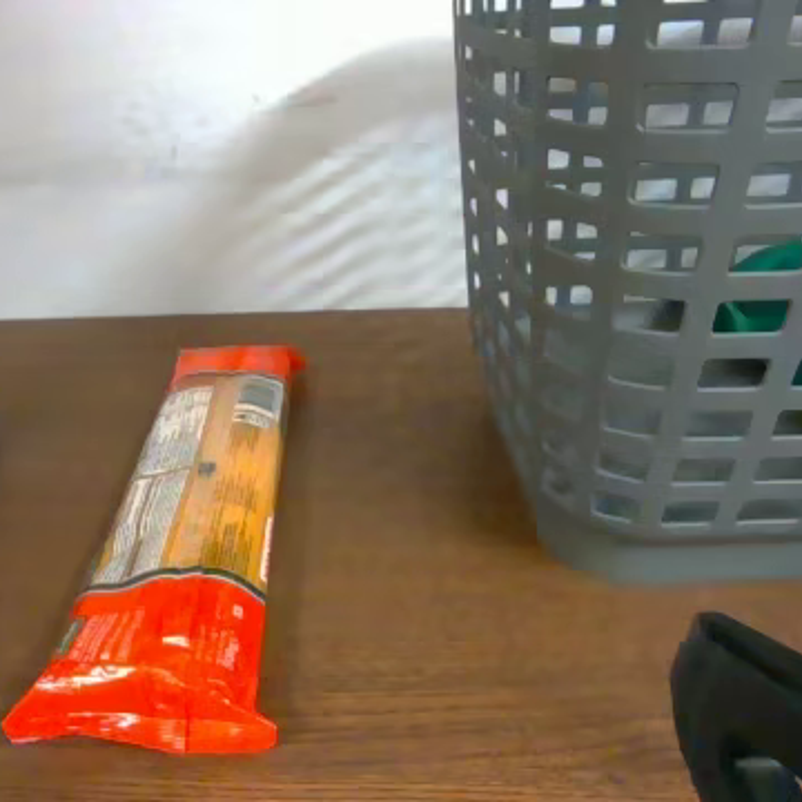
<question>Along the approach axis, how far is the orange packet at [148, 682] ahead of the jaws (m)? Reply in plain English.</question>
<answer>The approach depth from the fingertips to the orange packet at [148, 682] is about 0.119 m.</answer>
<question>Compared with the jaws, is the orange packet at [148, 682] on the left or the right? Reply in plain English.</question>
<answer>For alignment with the orange packet at [148, 682], the direction of travel is left.</answer>
